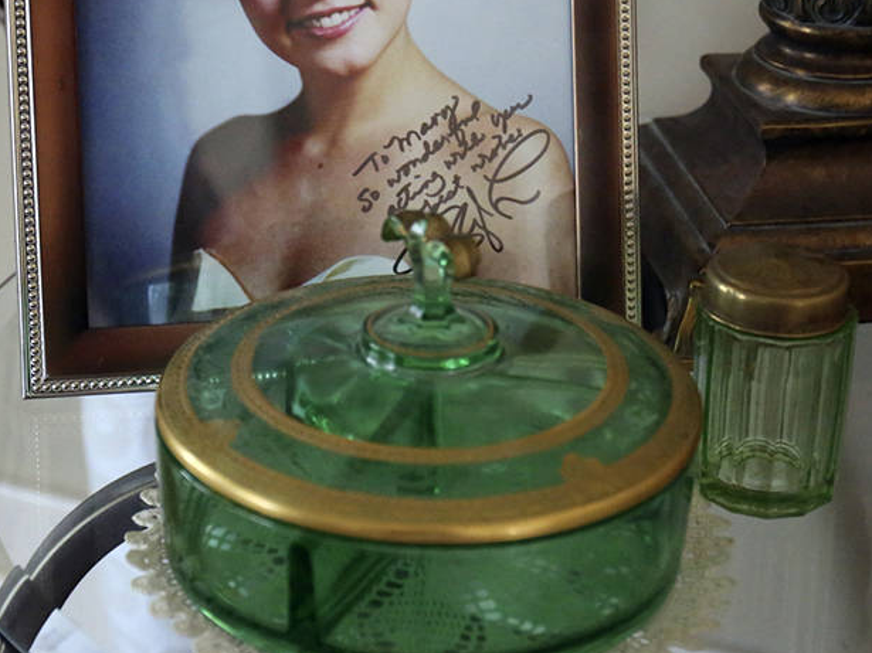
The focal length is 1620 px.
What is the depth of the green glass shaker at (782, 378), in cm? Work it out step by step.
Opposite edges: (772, 242), (772, 519)
Actual size ~ 11.1 cm
Apparent size = 519 - 242 = 277 px
Distance = focal length * actual size / apparent size = 1620 * 11.1 / 277 = 64.9 cm
